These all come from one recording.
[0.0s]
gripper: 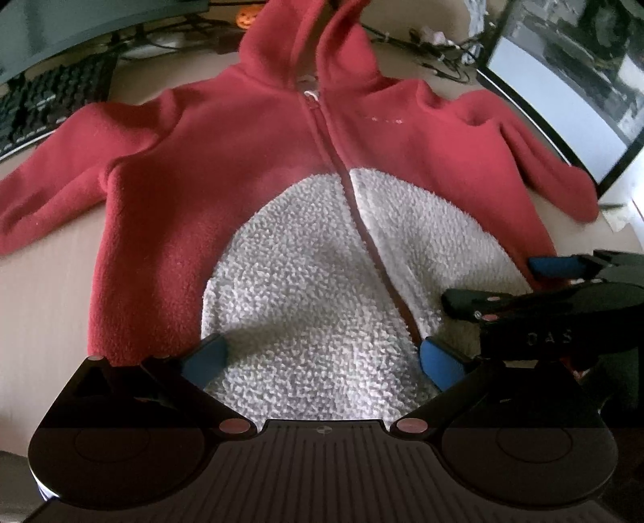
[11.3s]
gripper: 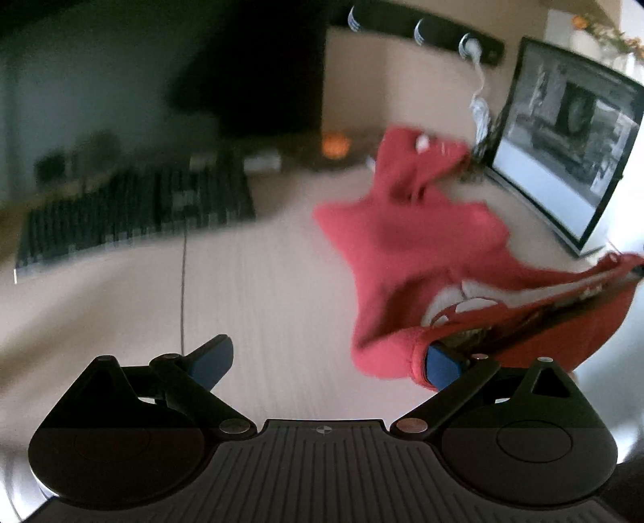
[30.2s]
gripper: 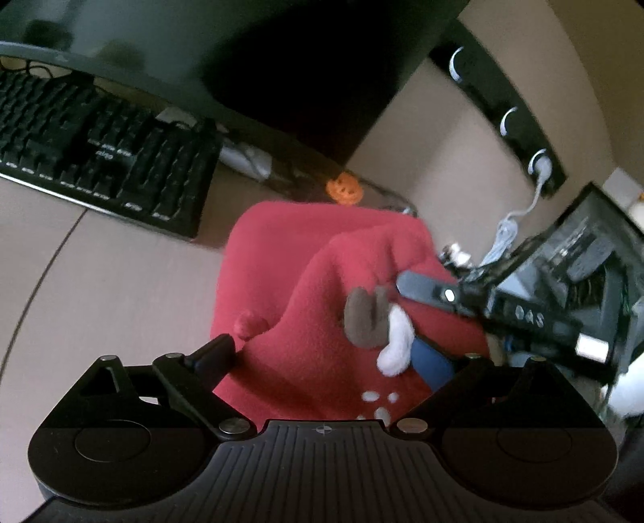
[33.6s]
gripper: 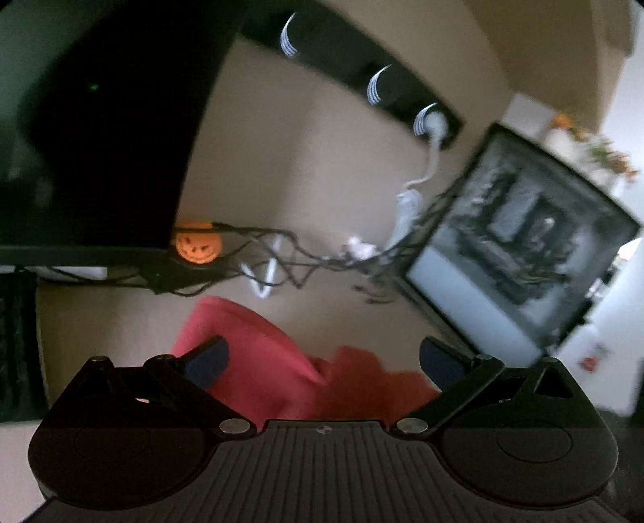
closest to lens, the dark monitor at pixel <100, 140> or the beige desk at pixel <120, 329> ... dark monitor
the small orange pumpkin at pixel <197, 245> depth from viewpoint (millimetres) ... 350
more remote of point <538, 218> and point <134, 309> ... point <538, 218>
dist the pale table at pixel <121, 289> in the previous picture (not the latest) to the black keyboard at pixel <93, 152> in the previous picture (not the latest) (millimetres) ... 141
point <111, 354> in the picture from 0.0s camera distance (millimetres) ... 136
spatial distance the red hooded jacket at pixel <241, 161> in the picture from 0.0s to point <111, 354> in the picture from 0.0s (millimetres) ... 170
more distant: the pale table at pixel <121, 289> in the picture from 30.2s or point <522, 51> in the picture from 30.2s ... point <522, 51> in the picture from 30.2s
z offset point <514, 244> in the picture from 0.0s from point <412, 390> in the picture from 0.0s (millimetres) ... 81
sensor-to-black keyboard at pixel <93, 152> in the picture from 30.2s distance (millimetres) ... 205
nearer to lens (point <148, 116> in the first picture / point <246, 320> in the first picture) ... point <246, 320> in the first picture
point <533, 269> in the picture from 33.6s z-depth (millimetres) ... 440
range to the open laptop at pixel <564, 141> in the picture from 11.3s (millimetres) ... 455
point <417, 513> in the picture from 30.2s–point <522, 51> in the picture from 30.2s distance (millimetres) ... 593
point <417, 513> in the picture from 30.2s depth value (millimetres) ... 36
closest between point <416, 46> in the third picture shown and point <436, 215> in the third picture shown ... point <416, 46> in the third picture shown
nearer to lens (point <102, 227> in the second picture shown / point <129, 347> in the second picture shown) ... point <129, 347> in the second picture shown
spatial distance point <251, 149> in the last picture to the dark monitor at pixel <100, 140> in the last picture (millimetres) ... 238
